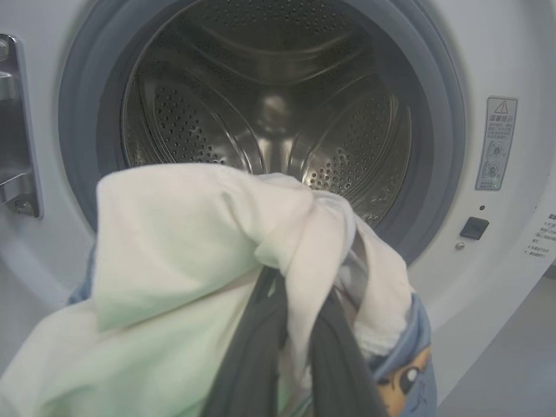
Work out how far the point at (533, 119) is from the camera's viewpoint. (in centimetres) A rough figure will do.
Looks like 23 centimeters.

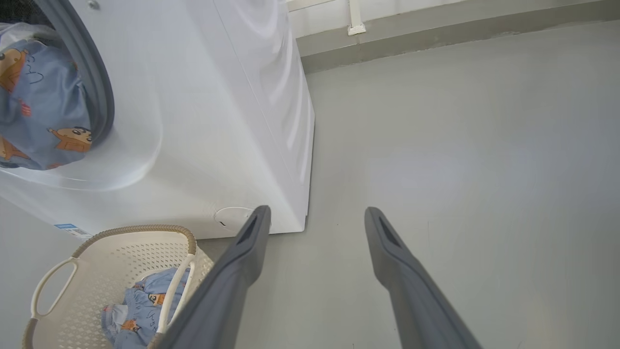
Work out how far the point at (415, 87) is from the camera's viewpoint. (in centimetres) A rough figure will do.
Looks like 74 centimeters.

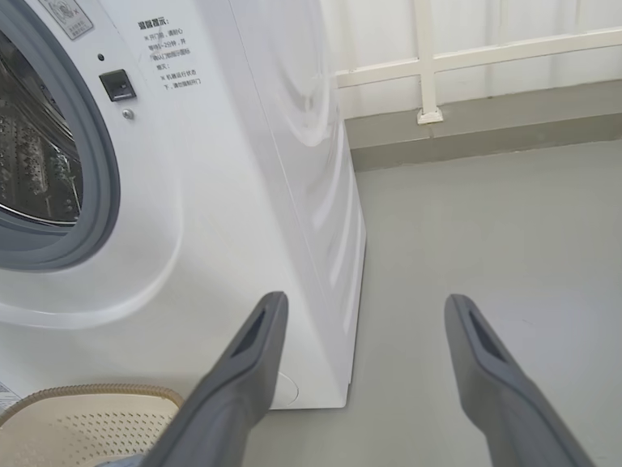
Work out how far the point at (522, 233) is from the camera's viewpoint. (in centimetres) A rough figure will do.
Looks like 74 centimeters.

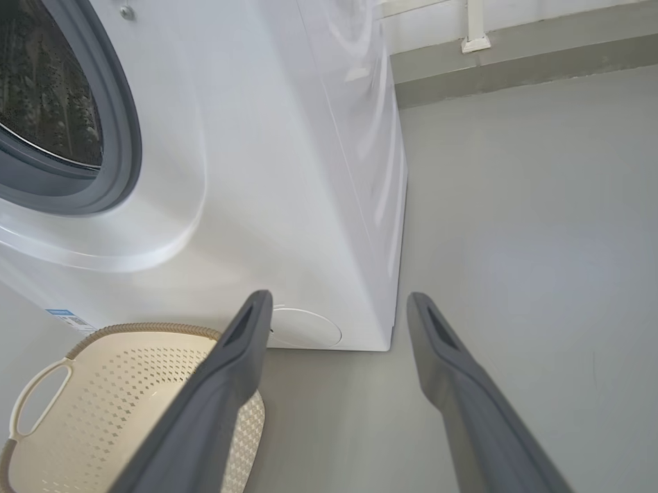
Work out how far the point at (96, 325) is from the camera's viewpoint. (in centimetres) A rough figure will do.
Looks like 58 centimeters.

